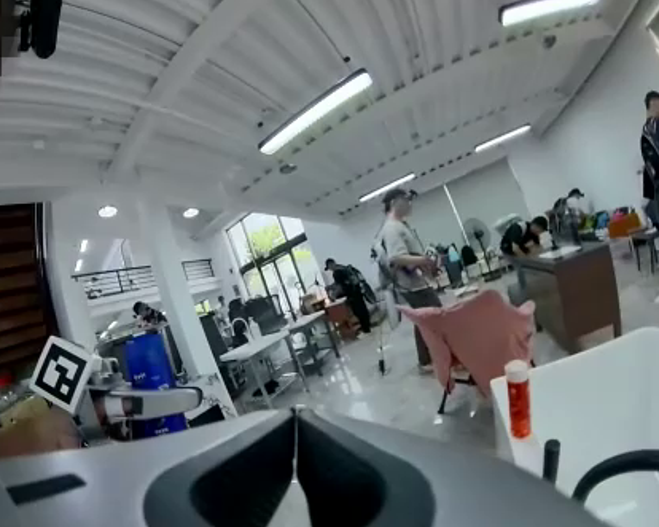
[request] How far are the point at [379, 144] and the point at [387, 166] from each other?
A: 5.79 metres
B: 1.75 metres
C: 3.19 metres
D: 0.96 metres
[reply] D
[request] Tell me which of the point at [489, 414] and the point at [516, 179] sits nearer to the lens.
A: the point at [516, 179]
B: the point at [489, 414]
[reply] B
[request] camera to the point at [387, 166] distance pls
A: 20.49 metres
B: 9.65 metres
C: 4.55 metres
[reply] C
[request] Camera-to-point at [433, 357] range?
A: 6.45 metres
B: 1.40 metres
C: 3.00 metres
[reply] B
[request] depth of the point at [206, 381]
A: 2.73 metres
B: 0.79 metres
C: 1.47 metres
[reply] C
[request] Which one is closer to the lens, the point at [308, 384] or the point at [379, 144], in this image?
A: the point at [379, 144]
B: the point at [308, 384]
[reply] B
